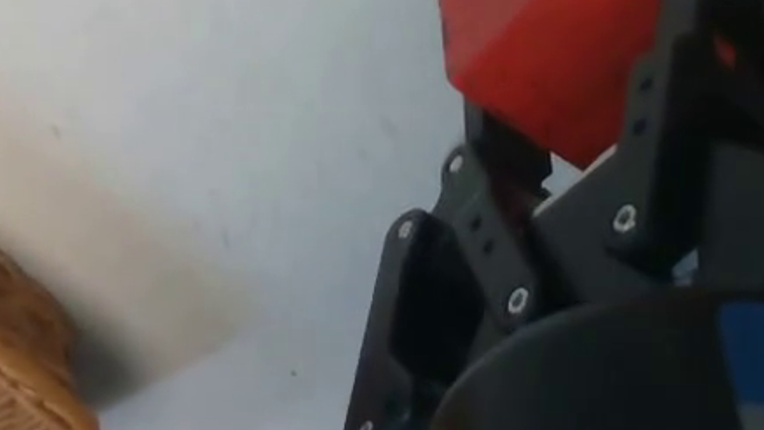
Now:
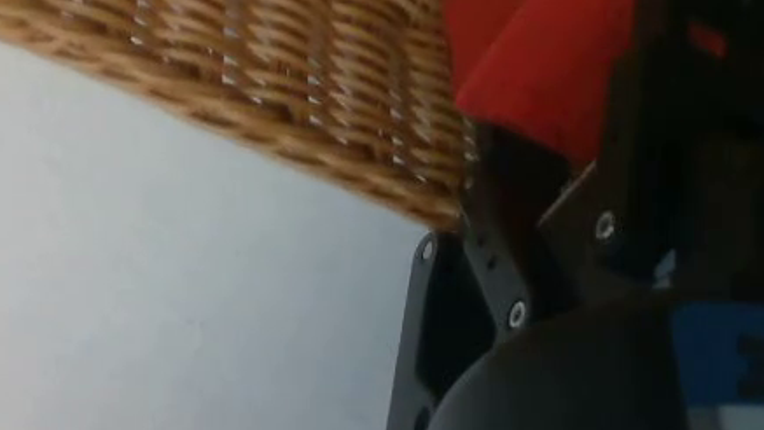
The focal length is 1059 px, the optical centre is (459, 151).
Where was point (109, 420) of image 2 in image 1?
[135, 54]
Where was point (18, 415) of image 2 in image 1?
[40, 18]
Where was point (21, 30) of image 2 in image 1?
out of view
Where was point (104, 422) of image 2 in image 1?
[128, 54]
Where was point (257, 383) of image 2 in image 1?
[306, 55]
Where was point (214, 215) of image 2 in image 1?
out of view
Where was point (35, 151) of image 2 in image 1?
out of view
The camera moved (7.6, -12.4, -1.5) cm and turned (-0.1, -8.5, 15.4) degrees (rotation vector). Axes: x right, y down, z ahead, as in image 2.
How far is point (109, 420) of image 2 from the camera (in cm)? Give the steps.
Same point in image 1: (135, 54)
Lens distortion: small
With the camera's turn undone = (135, 54) rotated by (0.1, 8.5, -15.4) degrees = (285, 121)
Shift in y = 121 - 420 = -299 px
Pixels from centre = 121 - 151 = -30 px
Depth = (focal length * move down - pixels from centre * move ahead) / shift = (1059 * (-12.4) - (-30) * (-1.5)) / (-299) = (-13131.6 - 45) / (-299) = -13176.6 / (-299) = 44.1 cm
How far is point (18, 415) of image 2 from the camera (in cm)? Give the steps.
Same point in image 1: (40, 18)
Lens distortion: small
With the camera's turn undone = (40, 18) rotated by (0.1, 8.5, -15.4) degrees = (192, 113)
Shift in y = 113 - 415 = -302 px
Pixels from centre = 113 - 151 = -38 px
Depth = (focal length * move down - pixels from centre * move ahead) / shift = (1059 * (-12.4) - (-38) * (-1.5)) / (-302) = (-13131.6 - 57) / (-302) = -13188.6 / (-302) = 43.7 cm
